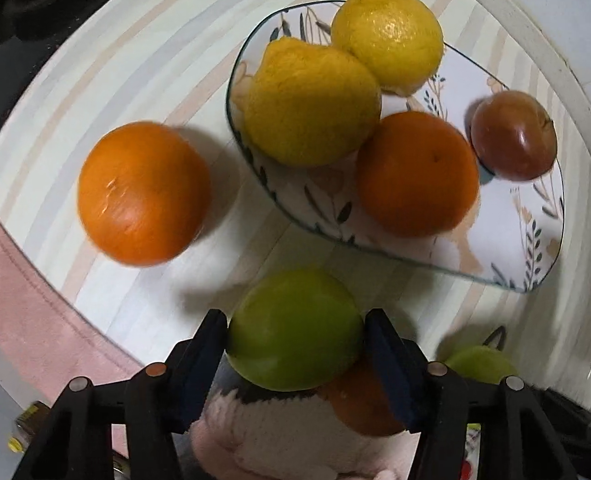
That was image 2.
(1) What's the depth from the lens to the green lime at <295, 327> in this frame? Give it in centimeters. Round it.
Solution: 10 centimeters
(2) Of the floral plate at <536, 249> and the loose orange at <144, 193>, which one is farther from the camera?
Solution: The floral plate
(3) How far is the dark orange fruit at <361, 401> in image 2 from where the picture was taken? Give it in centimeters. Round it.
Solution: 11 centimeters
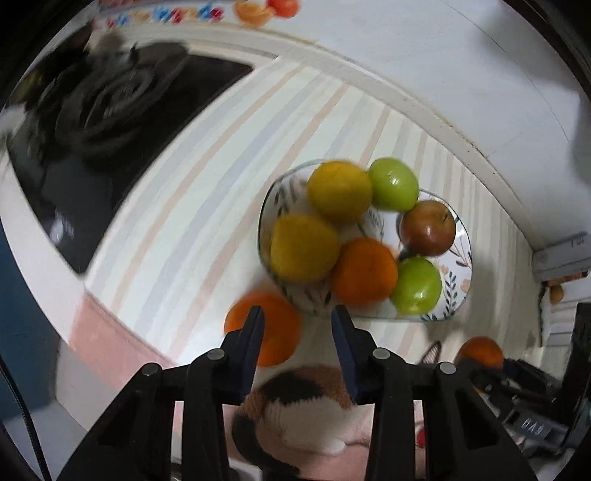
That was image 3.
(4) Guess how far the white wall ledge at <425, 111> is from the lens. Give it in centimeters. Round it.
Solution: 30 centimeters
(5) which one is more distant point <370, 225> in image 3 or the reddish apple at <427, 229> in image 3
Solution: Point <370, 225> in image 3
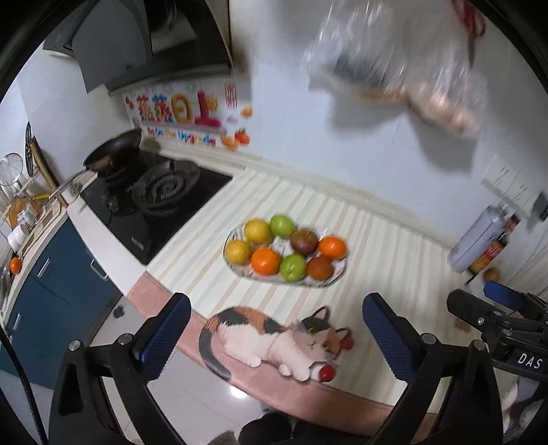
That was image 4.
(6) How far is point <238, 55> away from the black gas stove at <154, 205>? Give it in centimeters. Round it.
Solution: 49 centimeters
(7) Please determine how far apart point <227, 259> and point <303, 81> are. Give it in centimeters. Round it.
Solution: 46 centimeters
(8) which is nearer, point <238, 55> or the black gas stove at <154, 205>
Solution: Point <238, 55>
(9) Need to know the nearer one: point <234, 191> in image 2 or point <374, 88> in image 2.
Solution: Point <374, 88> in image 2
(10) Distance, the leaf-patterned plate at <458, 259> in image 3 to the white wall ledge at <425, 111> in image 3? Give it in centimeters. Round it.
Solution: 26 centimeters
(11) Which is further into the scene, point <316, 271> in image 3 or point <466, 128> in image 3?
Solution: Point <466, 128> in image 3
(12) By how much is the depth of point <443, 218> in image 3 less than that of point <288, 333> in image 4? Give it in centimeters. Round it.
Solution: 18 centimeters
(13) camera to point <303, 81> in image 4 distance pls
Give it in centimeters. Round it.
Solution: 41 centimeters
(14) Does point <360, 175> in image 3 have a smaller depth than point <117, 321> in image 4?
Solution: Yes
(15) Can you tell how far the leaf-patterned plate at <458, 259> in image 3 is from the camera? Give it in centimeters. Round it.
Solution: 27 centimeters
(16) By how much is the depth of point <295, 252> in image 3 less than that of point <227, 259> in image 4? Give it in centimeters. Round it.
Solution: 26 centimeters
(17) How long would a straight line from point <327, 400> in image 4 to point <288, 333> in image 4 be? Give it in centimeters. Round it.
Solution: 16 centimeters
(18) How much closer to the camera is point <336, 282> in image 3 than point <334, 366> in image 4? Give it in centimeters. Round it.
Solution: 13 centimeters
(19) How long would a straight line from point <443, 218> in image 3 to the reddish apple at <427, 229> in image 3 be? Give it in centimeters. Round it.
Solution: 2 centimeters
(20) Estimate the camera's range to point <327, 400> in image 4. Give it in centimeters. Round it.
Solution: 29 centimeters
